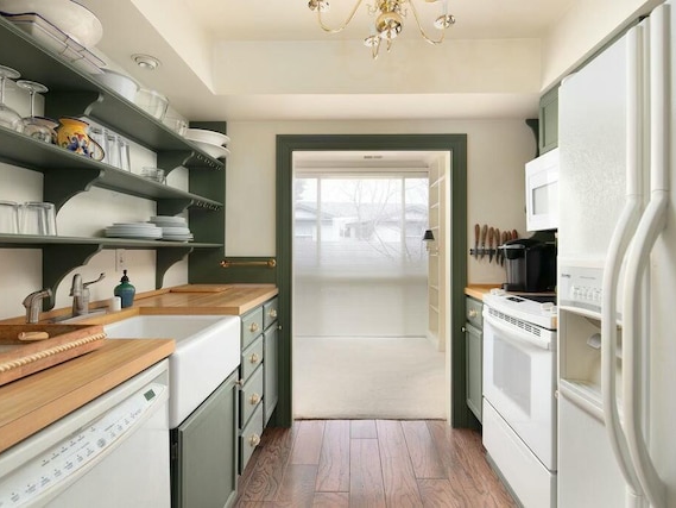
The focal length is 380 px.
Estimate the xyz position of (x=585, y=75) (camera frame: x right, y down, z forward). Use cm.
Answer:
(71, -51, 108)

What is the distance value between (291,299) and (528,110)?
2021 millimetres

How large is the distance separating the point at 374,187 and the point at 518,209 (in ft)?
8.81

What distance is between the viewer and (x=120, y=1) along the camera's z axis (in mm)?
1468

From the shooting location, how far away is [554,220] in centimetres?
196

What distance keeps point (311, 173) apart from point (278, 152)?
8.06 feet

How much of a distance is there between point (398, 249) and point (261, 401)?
10.9 ft

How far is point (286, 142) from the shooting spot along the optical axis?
270cm

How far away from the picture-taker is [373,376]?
3.54 meters

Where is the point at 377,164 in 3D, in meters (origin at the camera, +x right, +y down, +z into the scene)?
(0.53, -1.19, 5.08)

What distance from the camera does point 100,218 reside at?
184 centimetres

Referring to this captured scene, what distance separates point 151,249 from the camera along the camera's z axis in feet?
7.57

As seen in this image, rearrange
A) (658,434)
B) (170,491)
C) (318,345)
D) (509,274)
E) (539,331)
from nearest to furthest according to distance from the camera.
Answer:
(658,434) < (170,491) < (539,331) < (509,274) < (318,345)

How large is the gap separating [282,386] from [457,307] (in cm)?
133

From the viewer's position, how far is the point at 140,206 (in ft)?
7.16

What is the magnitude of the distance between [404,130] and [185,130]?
1.42m

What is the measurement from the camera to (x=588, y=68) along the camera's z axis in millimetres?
1065

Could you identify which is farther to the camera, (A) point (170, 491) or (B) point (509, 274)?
(B) point (509, 274)

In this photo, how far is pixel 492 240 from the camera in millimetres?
2629

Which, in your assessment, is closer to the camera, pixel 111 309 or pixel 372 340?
pixel 111 309

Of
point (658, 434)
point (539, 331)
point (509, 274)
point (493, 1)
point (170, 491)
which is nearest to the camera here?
point (658, 434)

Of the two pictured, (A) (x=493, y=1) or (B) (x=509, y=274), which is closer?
(A) (x=493, y=1)

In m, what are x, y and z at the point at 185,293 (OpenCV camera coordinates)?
(-0.93, 0.24, 2.38)
